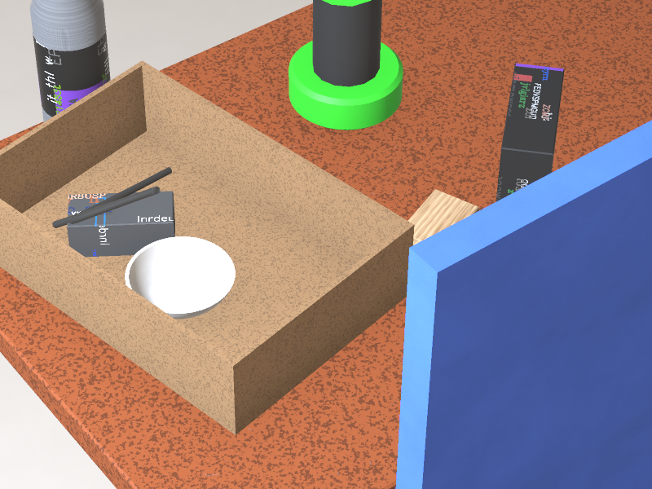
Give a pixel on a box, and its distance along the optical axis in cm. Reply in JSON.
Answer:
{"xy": [121, 225], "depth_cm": 149.5}

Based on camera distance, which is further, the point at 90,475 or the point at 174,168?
the point at 90,475

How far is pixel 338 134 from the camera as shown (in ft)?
5.366

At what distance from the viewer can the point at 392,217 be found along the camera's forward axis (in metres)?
1.450

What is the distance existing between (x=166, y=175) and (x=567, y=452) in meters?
0.612

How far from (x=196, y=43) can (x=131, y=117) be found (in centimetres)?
160.3

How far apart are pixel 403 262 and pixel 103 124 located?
0.298 meters

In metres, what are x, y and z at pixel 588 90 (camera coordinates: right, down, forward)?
(0.235, -0.138, 1.684)

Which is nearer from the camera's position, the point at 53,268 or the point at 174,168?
the point at 53,268

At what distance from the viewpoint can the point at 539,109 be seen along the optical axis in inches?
54.63

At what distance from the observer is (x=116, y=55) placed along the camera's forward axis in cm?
316.4

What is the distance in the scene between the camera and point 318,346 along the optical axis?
4.657 feet

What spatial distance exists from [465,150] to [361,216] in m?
0.182

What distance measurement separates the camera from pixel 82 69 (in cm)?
154.7

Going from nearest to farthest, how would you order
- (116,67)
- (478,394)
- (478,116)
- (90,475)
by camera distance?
(478,394) < (478,116) < (90,475) < (116,67)

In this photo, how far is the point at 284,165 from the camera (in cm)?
151.4

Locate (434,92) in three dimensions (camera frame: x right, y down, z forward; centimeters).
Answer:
(9.7, -13.6, 167.9)

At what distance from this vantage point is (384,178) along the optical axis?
1.595 metres
